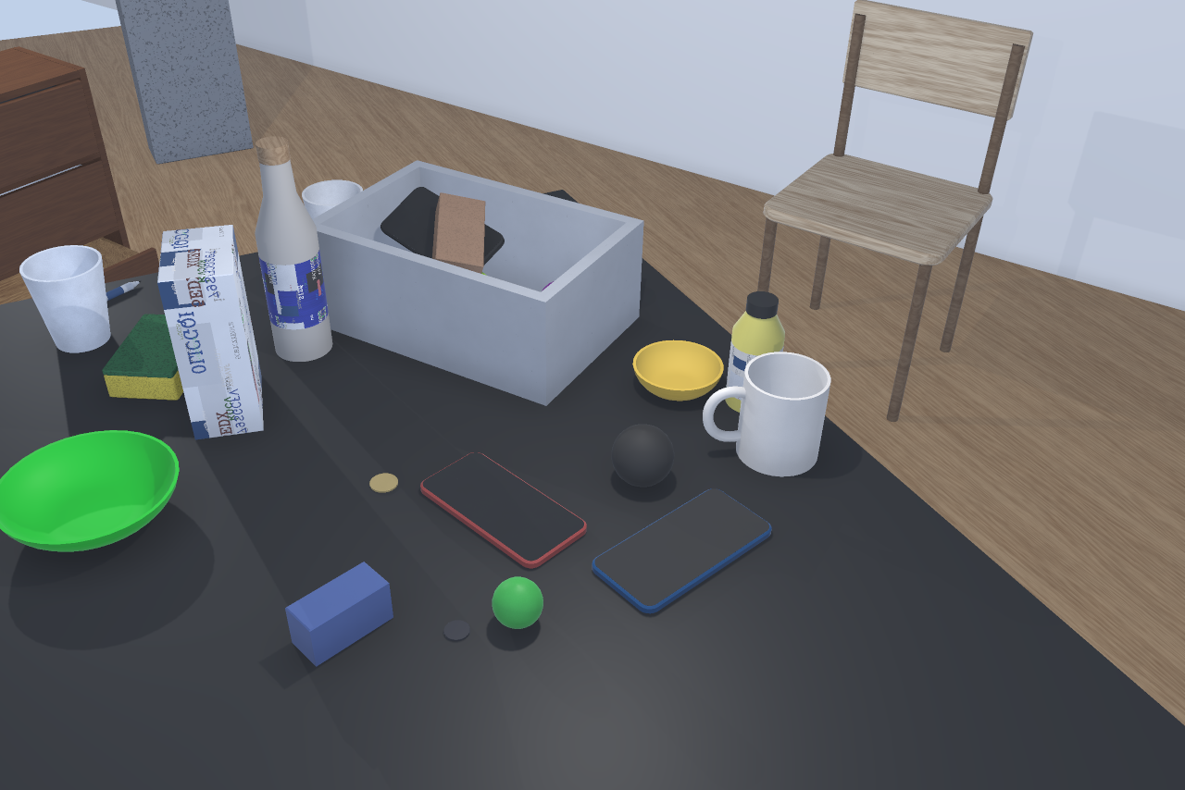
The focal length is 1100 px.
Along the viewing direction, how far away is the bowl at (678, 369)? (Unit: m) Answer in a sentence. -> The bowl at (678, 369) appears at a camera distance of 1.147 m.
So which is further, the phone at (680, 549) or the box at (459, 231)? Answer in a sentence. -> Of the pair the phone at (680, 549) and the box at (459, 231), the one farther out is the box.
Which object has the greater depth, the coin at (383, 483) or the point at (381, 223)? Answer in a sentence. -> Comparing the point at (381, 223) and the coin at (383, 483), the more distant object is the point at (381, 223).
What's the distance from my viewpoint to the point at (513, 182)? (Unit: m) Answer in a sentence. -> The camera is separated from the point at (513, 182) by 3.765 m.
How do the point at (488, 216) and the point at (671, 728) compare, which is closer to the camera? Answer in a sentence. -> Between the point at (488, 216) and the point at (671, 728), the one that comes first in depth is the point at (671, 728).
